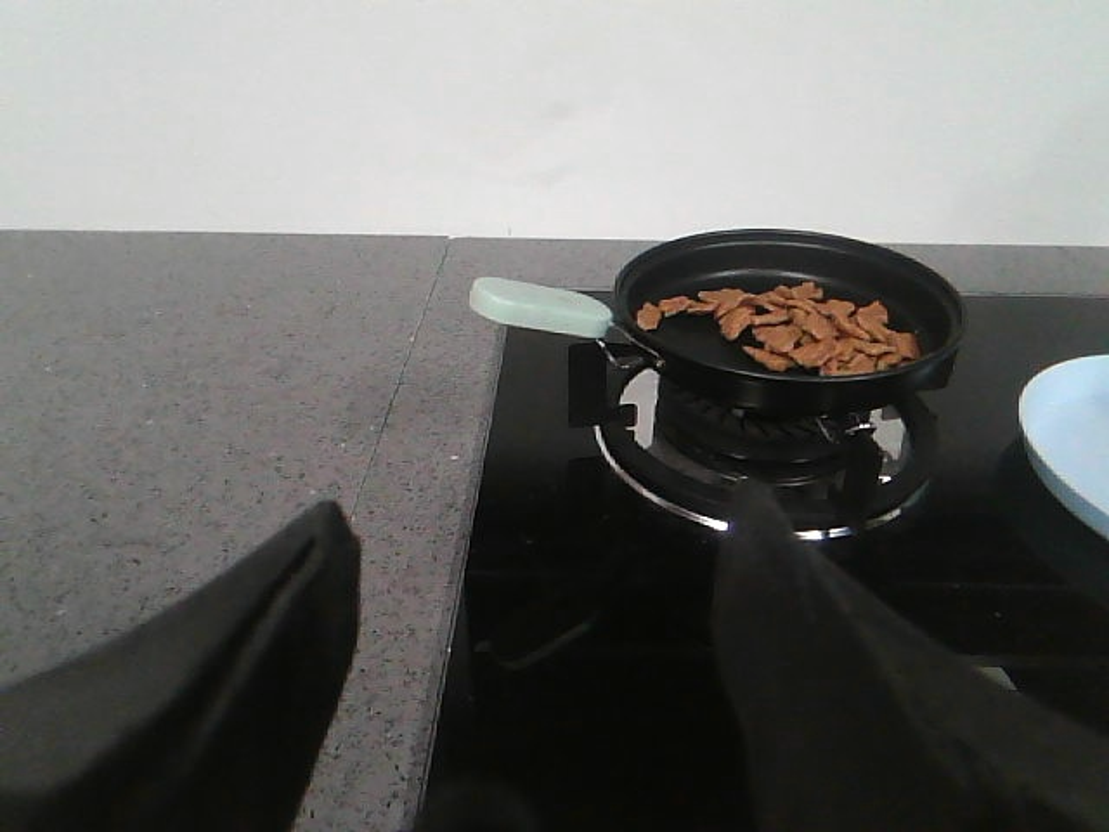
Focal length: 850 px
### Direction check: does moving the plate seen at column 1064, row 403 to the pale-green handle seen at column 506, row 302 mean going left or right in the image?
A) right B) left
B) left

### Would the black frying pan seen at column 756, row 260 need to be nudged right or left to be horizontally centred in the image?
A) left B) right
A) left

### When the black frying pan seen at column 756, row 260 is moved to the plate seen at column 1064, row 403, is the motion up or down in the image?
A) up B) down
B) down

